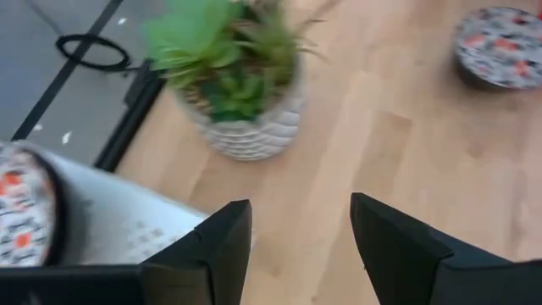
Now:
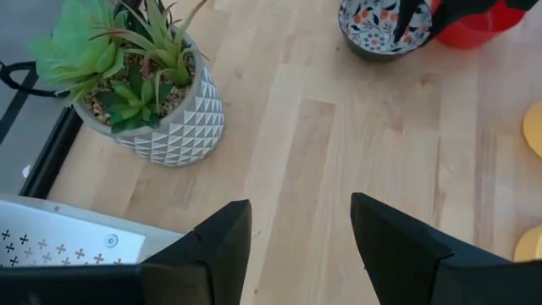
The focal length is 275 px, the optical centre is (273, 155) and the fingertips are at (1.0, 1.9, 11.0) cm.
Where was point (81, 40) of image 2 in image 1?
[200, 27]
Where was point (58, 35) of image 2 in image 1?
[172, 19]
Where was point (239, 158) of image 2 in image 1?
[308, 160]
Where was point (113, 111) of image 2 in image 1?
[214, 101]
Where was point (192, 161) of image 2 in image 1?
[262, 158]
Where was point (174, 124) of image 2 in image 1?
[268, 121]
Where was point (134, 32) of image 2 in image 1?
[257, 25]
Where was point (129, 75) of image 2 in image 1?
[232, 67]
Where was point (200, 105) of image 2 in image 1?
[293, 105]
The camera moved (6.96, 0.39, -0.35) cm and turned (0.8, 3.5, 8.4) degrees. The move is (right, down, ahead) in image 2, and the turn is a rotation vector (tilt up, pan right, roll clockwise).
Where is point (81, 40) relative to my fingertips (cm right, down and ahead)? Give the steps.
Same point in image 1: (200, 27)
Lens distortion: small
Without the rotation = (200, 27) rotated by (-0.8, -3.5, -8.4) degrees = (164, 42)
Parallax in x = 164 - 81 = 83 px
Pixels from centre = 164 - 273 = -109 px
Depth = (focal length * move right - pixels from centre * move ahead) / parallax = (275 * 6.96 - (-109) * (-0.35)) / 83 = (1914 - 38.15) / 83 = 1875.85 / 83 = 22.6 cm
Right of the camera ~ -16.0 cm
Down from the camera ~ -9.6 cm
Offset = (right, down, depth) - fingertips = (-16.0, -9.6, 22.6) - (1.0, 1.9, 11.0) = (-17.0, -11.5, 11.6) cm
Between the fingers? no
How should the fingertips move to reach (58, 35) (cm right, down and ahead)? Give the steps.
Same point in image 1: (172, 19)
Lens distortion: small
Without the rotation = (172, 19) rotated by (-0.8, -3.5, -8.4) degrees = (134, 38)
Parallax in x = 134 - 58 = 76 px
Pixels from centre = 134 - 273 = -139 px
Depth = (focal length * move right - pixels from centre * move ahead) / parallax = (275 * 6.96 - (-139) * (-0.35)) / 76 = (1914 - 48.65) / 76 = 1865.35 / 76 = 24.5 cm
Right of the camera ~ -19.4 cm
Down from the camera ~ -10.9 cm
Offset = (right, down, depth) - fingertips = (-19.4, -10.9, 24.5) - (1.0, 1.9, 11.0) = (-20.4, -12.8, 13.5) cm
Between the fingers? no
